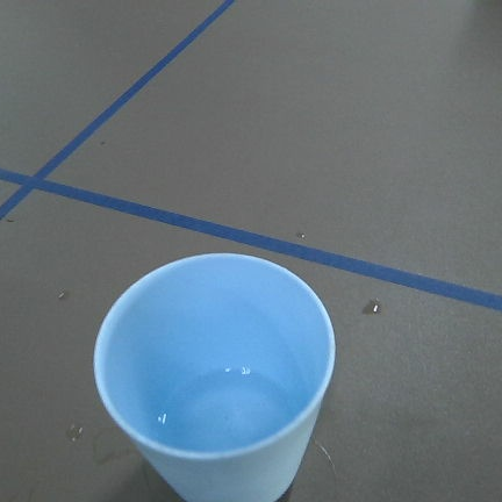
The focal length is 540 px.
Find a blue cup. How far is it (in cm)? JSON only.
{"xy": [214, 351], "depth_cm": 22.5}
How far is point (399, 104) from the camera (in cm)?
39.6
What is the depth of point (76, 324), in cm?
28.5
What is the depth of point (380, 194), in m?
0.331
